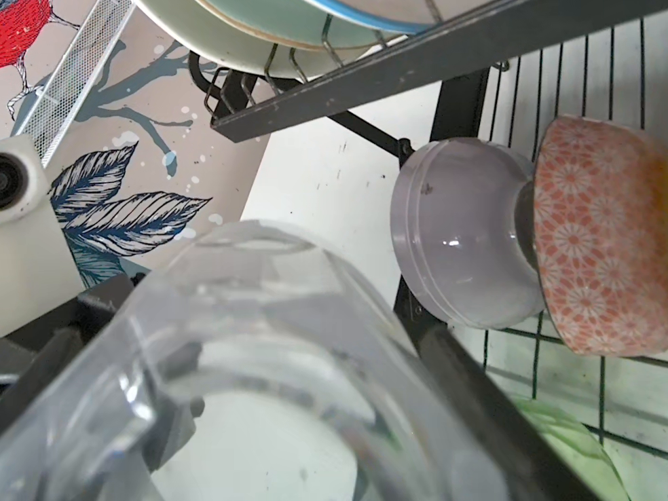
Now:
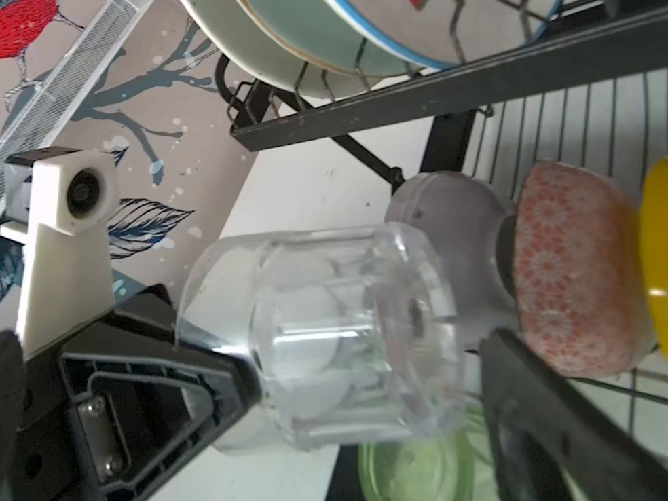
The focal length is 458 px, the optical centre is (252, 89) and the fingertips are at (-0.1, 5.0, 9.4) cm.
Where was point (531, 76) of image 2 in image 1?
[522, 29]
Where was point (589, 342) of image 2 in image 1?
[628, 321]
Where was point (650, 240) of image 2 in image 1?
out of view
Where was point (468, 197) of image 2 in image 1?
[482, 165]
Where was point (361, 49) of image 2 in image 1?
[327, 19]
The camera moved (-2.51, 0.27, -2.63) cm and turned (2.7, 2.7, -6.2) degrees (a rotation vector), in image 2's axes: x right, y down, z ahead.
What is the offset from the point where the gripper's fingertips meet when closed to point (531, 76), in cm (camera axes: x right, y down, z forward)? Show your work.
Match in image 1: (522, 29)
Lens distortion: small
With the camera's turn undone = (522, 29) rotated by (-2.7, -2.7, 6.2) degrees = (496, 80)
Parallax in x = 496 - 531 = -35 px
Pixels from centre = 496 - 252 = 244 px
Depth = (focal length * move right - pixels from centre * move ahead) / parallax = (458 * (-2.51) - 244 * (-2.63)) / (-35) = (-1149.58 - (-641.72)) / (-35) = -507.86 / (-35) = 14.5 cm
Right of the camera = (x - centre x) * depth / focal length = (531 - 252) * 14.5 / 458 = 8.8 cm
Down from the camera = (y - centre y) * depth / focal length = (76 - 89) * 14.5 / 458 = -0.4 cm
Offset = (right, down, depth) - fingertips = (8.8, -0.4, 14.5) - (-0.1, 5.0, 9.4) = (8.9, -5.4, 5.1) cm
Between the fingers? no
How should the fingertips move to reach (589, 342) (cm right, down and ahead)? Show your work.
Match in image 1: (628, 321)
Lens distortion: small, but non-square pixels can throw off triangulation
Depth ≈ 22.5 cm
Right of the camera ≈ 16.6 cm
Down from the camera ≈ 11.7 cm
Offset = (right, down, depth) - fingertips = (16.6, 11.7, 22.5) - (-0.1, 5.0, 9.4) = (16.7, 6.7, 13.1) cm
Between the fingers? no
